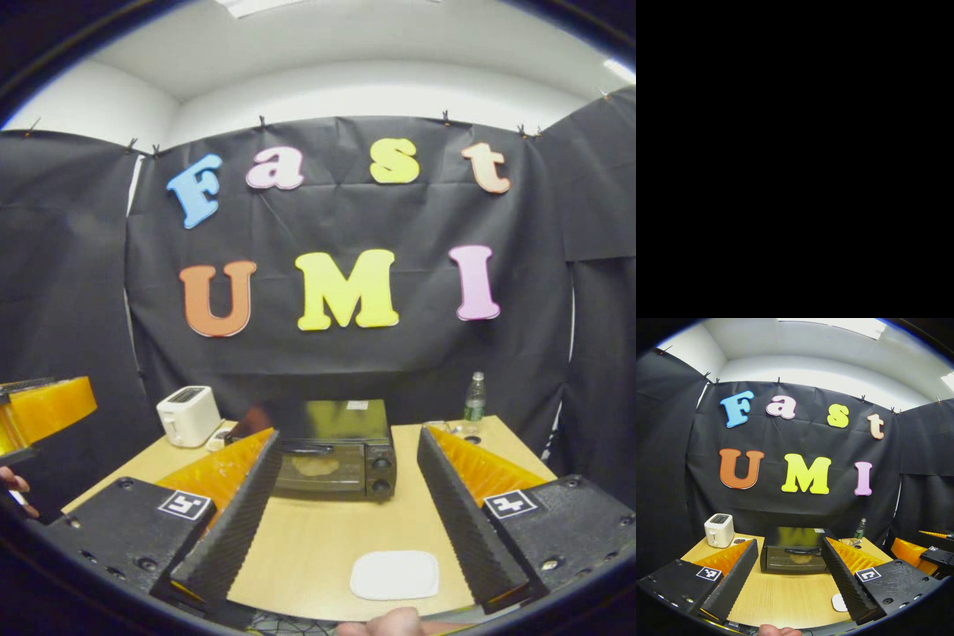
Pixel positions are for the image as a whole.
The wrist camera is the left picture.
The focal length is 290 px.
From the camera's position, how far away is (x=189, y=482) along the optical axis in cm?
8.5

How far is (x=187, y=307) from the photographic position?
98.9 cm

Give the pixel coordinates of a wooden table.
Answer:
[318, 538]

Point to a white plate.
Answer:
[395,574]

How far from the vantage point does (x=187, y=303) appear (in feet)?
3.235

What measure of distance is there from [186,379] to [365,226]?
92.7 cm

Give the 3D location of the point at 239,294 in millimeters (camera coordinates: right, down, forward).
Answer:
(-289, -97, 1000)

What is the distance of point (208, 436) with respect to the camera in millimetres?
778

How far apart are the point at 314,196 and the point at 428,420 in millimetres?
1042

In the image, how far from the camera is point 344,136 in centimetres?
93.7

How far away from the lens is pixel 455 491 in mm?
75

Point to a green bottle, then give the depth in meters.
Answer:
(475, 396), 0.724 meters

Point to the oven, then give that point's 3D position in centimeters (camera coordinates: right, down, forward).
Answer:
(334, 459), at (2.5, 30.6, 47.6)

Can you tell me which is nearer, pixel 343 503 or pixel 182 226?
pixel 343 503

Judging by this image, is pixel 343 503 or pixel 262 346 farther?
pixel 262 346

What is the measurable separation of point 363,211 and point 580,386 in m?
1.178

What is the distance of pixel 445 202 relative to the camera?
91.1 centimetres

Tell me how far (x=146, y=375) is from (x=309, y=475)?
2.538 feet

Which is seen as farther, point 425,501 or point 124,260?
point 124,260

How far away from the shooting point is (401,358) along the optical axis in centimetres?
95.1

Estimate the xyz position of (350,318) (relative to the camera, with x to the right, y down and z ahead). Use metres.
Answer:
(0.112, 0.002, 0.980)
